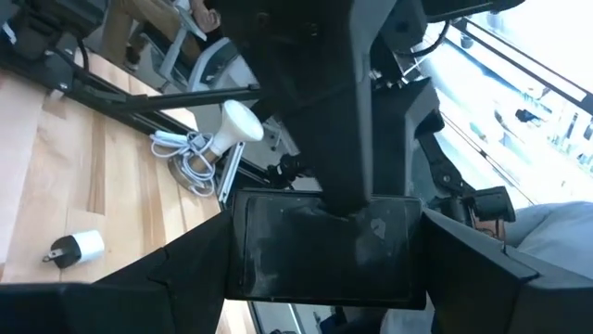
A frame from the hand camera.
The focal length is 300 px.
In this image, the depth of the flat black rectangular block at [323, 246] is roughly 9.4 centimetres.
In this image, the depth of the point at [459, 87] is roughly 462.3 centimetres.
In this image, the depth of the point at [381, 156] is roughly 13.6 centimetres.
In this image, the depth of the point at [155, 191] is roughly 49.5 centimetres.
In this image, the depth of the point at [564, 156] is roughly 344.8 centimetres.
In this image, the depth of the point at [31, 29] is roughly 39.9 centimetres.
